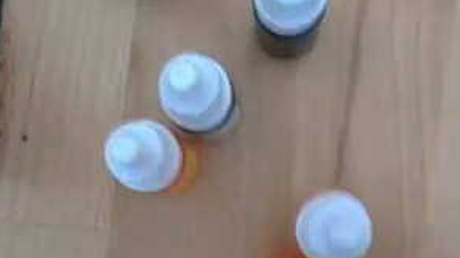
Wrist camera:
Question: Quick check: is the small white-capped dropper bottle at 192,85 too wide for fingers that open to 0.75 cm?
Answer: Yep

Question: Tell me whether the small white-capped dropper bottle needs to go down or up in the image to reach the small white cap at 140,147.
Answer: Down

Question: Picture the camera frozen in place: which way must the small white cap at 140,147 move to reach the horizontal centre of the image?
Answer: Right

